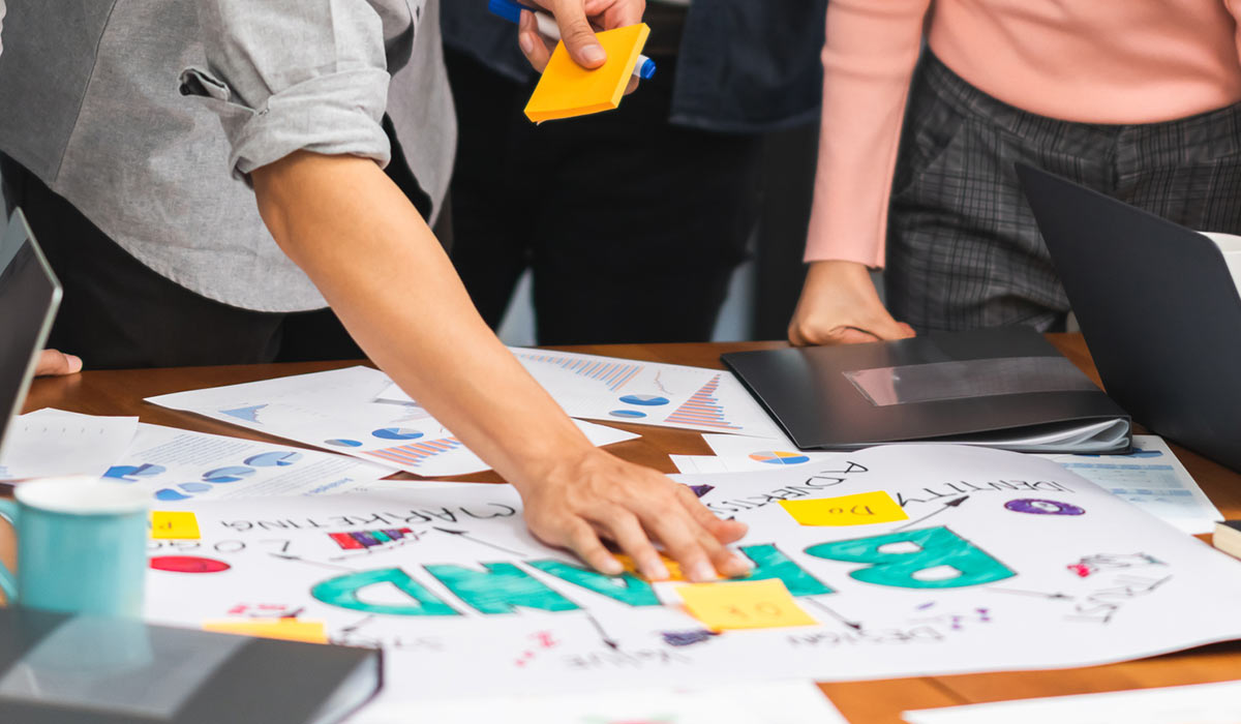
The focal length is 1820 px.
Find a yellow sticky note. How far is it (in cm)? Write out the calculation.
Position in the image: (744, 605)
Endpoints: (682, 599), (818, 623)
Size in pixels = sqrt((818 - 682)^2 + (623 - 599)^2) = 138 px
True size: about 7.6 cm
Depth = focal length * true size / size in pixels = 1820 * 7.6 / 138 = 100.2 cm
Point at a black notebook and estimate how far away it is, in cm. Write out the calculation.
Position in the image: (937, 394)
Endpoints: (744, 383), (1127, 416)
Size in pixels = sqrt((1127 - 744)^2 + (416 - 383)^2) = 384 px
True size: about 27.8 cm
Depth = focal length * true size / size in pixels = 1820 * 27.8 / 384 = 131.8 cm
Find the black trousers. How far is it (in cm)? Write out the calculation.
Position in the image: (598, 211)
Endpoints: (457, 161), (739, 261)
Size in pixels = sqrt((739 - 457)^2 + (261 - 161)^2) = 299 px
True size: about 31.4 cm
Depth = focal length * true size / size in pixels = 1820 * 31.4 / 299 = 191.1 cm
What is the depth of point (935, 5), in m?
1.590
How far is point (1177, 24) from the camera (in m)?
1.426
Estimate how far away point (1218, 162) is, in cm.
145.3
